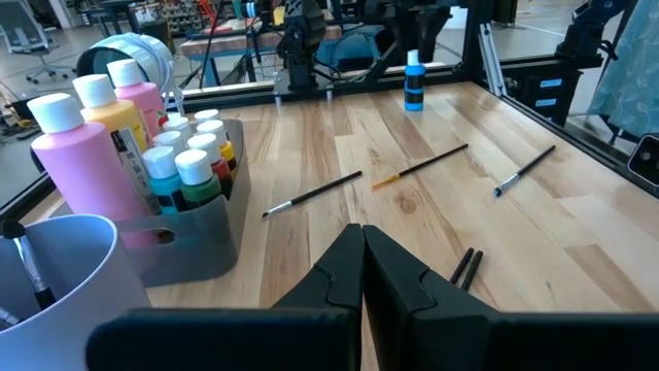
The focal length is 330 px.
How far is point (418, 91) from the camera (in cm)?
58.3
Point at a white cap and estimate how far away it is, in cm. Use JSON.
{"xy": [54, 107], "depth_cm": 23.3}
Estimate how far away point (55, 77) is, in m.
4.66
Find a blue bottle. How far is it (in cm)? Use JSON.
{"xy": [415, 70], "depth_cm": 56.3}
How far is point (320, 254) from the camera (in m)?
0.32
